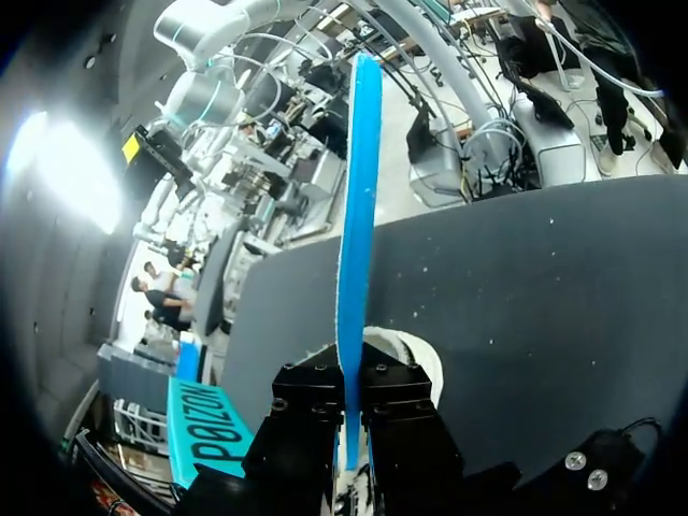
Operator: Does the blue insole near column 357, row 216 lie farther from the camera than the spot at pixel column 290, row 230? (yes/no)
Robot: no
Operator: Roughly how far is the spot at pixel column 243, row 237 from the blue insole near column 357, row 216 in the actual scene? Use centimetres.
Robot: 124.7 centimetres
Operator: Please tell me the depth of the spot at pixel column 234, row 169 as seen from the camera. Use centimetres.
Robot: 307.7 centimetres
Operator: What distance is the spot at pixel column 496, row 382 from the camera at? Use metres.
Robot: 0.121 metres
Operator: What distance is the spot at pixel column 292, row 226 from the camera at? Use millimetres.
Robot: 2247 millimetres
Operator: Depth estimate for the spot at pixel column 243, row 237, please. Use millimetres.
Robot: 1158 millimetres
